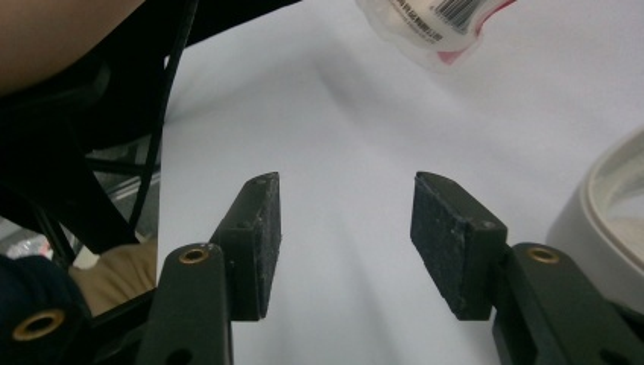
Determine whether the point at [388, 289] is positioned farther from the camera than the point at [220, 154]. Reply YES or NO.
NO
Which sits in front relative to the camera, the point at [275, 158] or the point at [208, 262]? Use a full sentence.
Checking the point at [275, 158] against the point at [208, 262], the one with less depth is the point at [208, 262].
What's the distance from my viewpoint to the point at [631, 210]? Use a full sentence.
Looking through the camera, the point at [631, 210] is about 181 mm away.
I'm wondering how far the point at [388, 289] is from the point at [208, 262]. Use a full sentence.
Between the point at [208, 262] and the point at [388, 289], the distance is 148 mm.
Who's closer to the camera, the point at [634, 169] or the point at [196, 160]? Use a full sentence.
Looking at the point at [634, 169] and the point at [196, 160], the camera sits closer to the point at [634, 169].
